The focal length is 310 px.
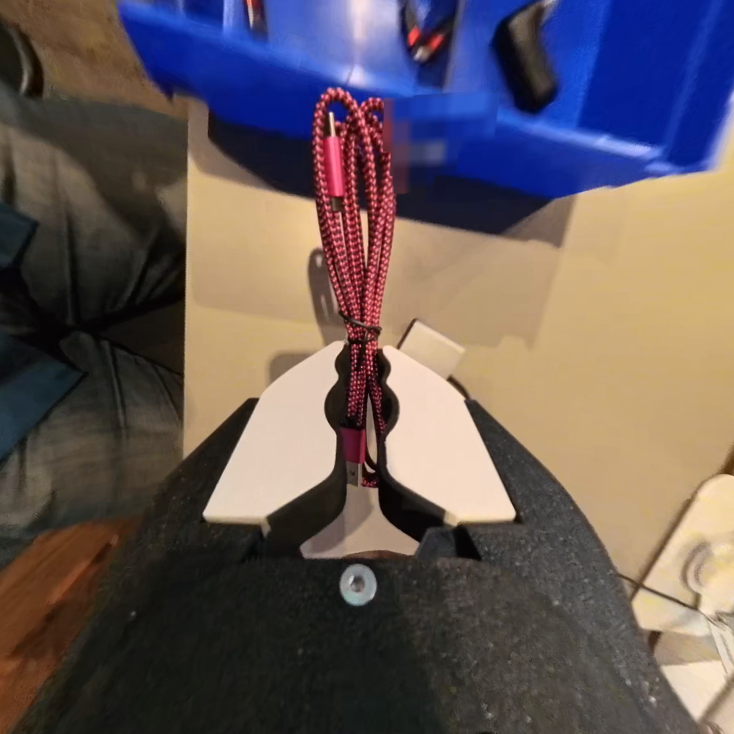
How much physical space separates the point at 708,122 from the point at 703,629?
617mm

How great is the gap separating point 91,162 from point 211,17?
22.3cm

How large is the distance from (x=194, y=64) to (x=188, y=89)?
3.7 cm

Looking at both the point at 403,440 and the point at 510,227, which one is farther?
the point at 510,227

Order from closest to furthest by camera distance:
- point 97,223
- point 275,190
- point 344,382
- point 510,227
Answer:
point 344,382 → point 275,190 → point 510,227 → point 97,223

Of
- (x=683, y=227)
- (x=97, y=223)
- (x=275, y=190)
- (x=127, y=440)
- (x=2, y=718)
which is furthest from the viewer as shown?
(x=2, y=718)

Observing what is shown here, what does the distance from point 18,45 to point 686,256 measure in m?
1.400

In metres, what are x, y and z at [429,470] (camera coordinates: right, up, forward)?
(0.015, -0.025, 0.073)

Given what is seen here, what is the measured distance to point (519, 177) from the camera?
21.9 cm

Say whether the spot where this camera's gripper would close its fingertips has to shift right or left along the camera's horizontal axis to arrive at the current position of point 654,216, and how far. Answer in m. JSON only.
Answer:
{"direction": "right", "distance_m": 0.255}

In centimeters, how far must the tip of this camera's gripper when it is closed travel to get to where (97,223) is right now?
36.9

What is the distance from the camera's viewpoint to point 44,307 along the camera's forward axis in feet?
1.210

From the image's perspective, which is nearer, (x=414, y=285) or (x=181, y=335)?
(x=414, y=285)

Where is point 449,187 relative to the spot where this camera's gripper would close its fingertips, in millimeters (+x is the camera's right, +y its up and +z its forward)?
(67, 132, 98)

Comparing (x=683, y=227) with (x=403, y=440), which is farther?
(x=683, y=227)

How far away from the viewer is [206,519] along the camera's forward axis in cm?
6.3

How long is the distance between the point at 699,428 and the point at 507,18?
0.427 metres

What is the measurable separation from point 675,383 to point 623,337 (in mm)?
88

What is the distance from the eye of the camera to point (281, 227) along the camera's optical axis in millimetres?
232

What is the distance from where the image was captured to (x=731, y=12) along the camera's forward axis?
0.157 m

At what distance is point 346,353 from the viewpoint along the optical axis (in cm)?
12.3

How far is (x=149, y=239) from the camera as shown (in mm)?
350

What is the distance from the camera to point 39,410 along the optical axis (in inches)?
13.94

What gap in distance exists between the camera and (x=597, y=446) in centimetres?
32.5

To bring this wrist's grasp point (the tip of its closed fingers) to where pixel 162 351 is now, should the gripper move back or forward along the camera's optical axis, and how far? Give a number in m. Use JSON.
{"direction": "forward", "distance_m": 0.339}

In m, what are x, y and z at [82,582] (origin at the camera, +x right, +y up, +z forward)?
(-0.636, -0.483, 0.689)

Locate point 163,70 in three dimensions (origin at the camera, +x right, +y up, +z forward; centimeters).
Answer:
(-10.1, 14.7, 15.3)
